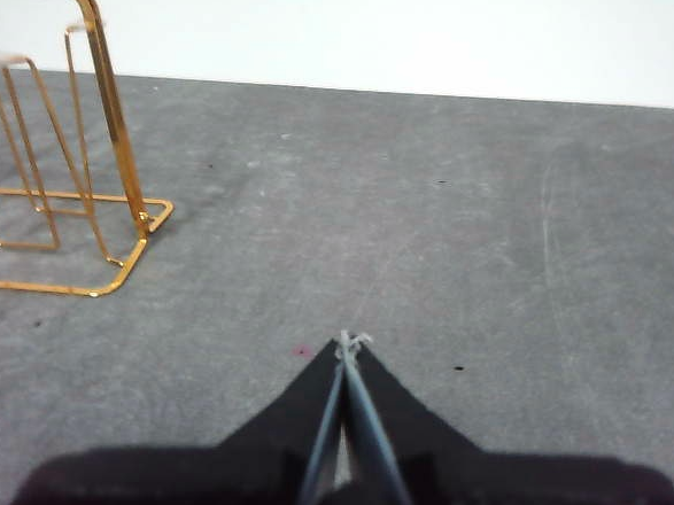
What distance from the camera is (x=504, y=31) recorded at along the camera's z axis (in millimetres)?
667

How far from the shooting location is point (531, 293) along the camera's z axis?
344 millimetres

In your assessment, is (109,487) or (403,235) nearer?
(109,487)

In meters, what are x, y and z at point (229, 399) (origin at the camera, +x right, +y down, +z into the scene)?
(-0.055, 0.076, 0.267)

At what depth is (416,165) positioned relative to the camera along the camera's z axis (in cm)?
51.5

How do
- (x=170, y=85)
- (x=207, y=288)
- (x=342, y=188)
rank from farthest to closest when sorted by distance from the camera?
(x=170, y=85) > (x=342, y=188) > (x=207, y=288)

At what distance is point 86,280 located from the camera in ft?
1.141

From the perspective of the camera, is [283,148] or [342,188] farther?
[283,148]

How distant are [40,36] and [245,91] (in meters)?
0.301

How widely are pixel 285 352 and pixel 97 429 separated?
0.326 ft

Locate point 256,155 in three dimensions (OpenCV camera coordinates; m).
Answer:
(-0.082, -0.099, 0.528)

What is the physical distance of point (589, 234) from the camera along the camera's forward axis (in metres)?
0.409

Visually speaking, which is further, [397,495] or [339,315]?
[339,315]

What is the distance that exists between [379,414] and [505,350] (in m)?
0.230

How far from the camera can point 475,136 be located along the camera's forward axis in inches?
23.08

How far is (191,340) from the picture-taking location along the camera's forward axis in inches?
11.94

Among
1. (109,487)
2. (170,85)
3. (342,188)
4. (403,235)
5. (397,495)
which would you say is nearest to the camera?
(109,487)

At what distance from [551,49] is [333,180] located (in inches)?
15.45

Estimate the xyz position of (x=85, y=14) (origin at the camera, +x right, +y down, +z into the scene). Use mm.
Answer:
(-147, -140, 309)

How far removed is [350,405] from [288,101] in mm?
610

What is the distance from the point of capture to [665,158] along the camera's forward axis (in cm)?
54.0

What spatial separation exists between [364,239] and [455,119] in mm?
304

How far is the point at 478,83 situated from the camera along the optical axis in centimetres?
70.6
